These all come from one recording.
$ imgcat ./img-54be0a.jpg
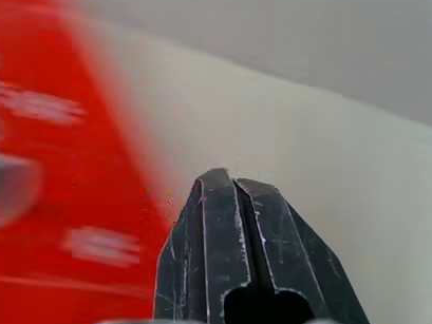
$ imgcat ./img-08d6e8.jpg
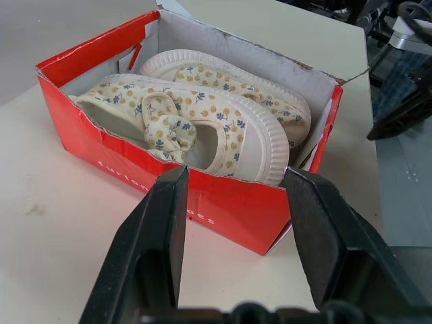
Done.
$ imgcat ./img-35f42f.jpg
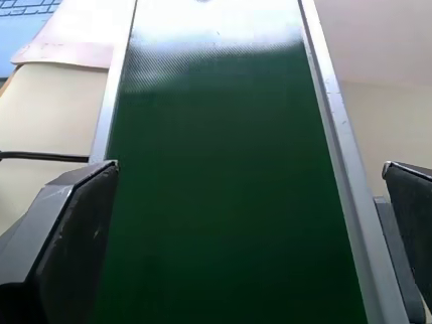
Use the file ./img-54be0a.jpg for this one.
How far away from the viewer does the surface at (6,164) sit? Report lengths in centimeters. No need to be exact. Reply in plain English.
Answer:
I'd say 11 centimeters.
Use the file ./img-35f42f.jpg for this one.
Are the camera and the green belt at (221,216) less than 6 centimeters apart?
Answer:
no
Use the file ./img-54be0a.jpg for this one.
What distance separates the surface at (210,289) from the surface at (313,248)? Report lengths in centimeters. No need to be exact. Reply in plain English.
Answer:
About 2 centimeters, straight-line.
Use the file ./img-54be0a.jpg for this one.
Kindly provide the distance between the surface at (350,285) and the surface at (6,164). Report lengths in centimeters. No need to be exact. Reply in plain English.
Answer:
Straight line: 9 centimeters.
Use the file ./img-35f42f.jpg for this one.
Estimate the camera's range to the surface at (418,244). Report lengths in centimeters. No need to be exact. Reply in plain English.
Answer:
The surface at (418,244) sits about 9 centimeters away.
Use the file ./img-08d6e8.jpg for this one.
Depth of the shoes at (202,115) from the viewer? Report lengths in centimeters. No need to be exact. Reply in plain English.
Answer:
I'd estimate 21 centimeters.
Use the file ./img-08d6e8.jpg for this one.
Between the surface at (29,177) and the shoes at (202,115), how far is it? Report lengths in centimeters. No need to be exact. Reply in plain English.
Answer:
Just about 15 centimeters.
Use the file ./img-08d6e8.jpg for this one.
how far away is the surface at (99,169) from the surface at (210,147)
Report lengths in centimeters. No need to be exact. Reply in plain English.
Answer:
Best guess: 10 centimeters.
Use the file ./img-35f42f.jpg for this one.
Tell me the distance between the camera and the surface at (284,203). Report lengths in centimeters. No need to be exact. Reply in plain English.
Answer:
I'd estimate 14 centimeters.
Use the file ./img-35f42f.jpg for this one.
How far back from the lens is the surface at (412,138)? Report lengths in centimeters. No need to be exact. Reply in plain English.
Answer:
Depth: 20 centimeters.
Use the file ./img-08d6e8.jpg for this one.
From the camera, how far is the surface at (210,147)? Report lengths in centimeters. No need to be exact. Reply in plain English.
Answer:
Around 21 centimeters.
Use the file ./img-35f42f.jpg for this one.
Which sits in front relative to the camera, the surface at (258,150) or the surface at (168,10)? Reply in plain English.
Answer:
The surface at (258,150) is nearer the lens.
